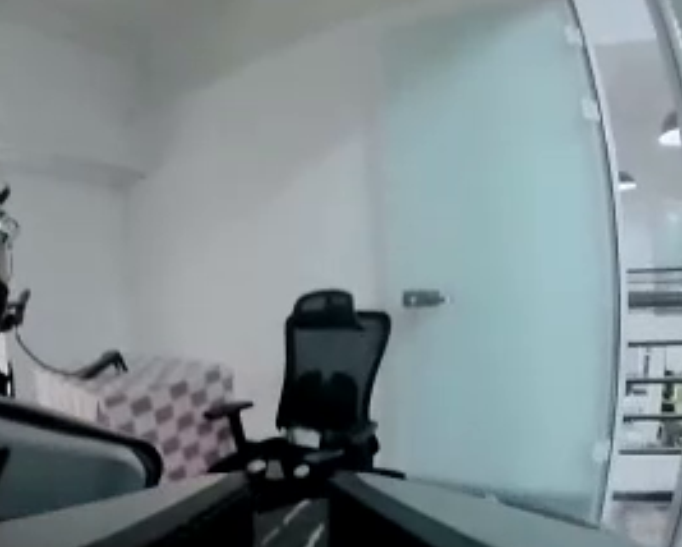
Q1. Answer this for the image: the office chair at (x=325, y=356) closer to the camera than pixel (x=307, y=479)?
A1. nope

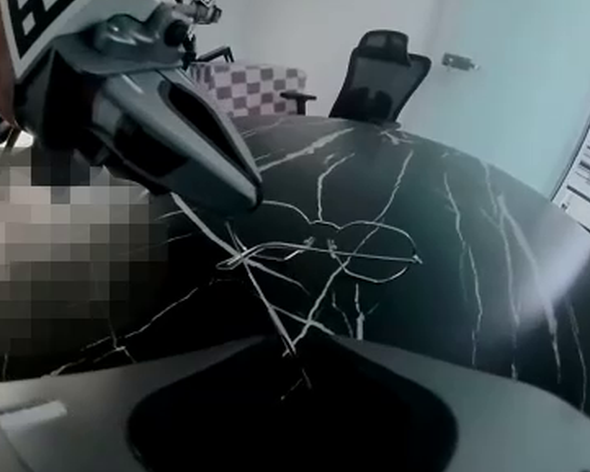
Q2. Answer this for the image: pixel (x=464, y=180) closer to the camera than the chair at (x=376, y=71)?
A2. yep

